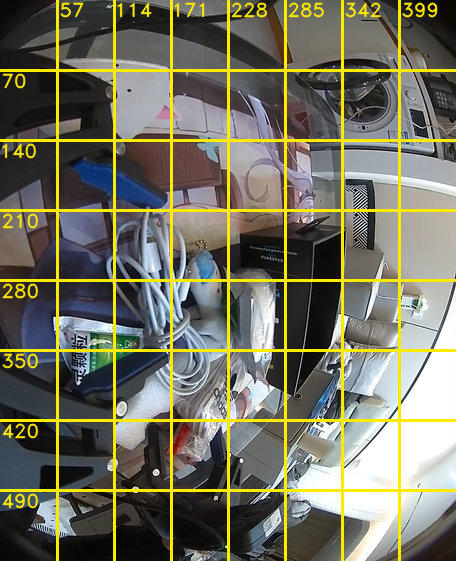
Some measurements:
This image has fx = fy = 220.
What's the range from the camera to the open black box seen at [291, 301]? 183 mm
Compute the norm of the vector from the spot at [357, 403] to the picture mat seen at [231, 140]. 2302 mm
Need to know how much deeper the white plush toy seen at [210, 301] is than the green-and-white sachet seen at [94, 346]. 37 mm
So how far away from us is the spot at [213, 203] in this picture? 172 mm
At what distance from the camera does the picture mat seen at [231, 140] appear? 169 mm
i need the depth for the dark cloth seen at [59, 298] 100 mm
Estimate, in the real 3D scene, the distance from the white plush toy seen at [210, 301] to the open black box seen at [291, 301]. 77 mm
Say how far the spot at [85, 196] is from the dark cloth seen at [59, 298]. 62 mm
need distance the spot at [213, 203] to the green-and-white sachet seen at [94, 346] 141 mm
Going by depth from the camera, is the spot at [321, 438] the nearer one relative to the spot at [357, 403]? Yes
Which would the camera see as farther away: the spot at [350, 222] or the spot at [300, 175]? The spot at [350, 222]
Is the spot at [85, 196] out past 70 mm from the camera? Yes
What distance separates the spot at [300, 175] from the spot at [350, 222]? 1456 mm
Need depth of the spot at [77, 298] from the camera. 109 mm
